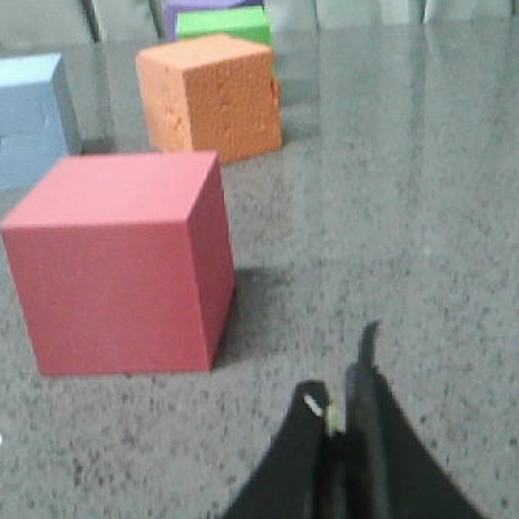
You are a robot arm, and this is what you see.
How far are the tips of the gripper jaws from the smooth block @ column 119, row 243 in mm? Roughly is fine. 152
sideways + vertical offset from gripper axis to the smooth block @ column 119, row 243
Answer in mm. 72 left, then 21 down
